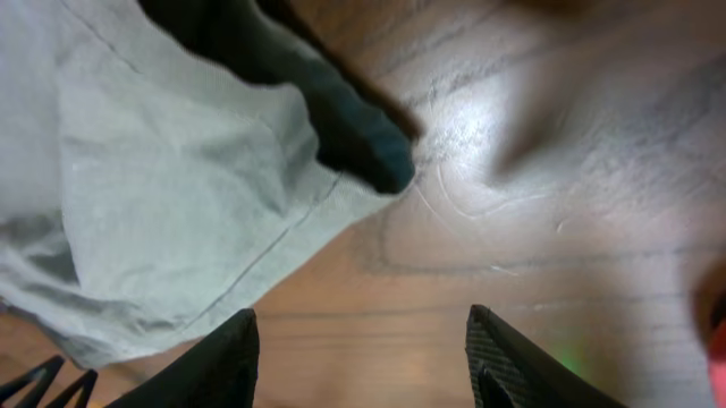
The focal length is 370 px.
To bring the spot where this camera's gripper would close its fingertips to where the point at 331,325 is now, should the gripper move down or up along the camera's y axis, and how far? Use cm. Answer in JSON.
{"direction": "down", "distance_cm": 3.1}

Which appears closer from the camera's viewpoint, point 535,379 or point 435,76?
point 535,379

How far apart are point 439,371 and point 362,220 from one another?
0.107m

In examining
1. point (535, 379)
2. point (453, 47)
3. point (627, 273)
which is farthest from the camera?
point (627, 273)

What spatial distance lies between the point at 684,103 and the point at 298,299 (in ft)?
0.540

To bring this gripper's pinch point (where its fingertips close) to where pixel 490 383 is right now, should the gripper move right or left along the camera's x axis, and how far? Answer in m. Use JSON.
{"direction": "right", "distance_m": 0.027}

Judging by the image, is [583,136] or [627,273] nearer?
[583,136]

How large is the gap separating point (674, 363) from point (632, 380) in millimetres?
19

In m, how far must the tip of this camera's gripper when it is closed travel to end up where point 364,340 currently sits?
0.107

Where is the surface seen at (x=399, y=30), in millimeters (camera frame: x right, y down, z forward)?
(9, -40, 85)

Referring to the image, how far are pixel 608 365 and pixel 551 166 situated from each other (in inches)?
3.87

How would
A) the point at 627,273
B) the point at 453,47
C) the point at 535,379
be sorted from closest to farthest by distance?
the point at 535,379
the point at 453,47
the point at 627,273

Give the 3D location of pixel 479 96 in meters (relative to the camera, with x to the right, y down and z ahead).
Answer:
(0.029, -0.026, 0.089)

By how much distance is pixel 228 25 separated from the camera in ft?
0.318

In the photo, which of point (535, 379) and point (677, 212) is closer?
point (535, 379)

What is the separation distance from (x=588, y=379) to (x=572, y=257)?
7.5 centimetres

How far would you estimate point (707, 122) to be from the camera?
77 mm

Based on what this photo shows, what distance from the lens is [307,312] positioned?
7.63 inches

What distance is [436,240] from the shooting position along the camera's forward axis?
0.416 feet

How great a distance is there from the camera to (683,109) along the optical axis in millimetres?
76

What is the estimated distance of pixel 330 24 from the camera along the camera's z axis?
0.089 m

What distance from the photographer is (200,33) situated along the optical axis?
0.332 ft

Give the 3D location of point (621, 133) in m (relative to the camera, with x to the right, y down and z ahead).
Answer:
(0.060, -0.016, 0.083)

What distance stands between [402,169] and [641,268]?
0.075m

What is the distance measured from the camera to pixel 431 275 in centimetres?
14.0

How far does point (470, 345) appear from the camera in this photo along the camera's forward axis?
88 mm

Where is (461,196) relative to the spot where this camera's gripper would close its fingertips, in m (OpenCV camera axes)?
(0.031, -0.037, 0.016)
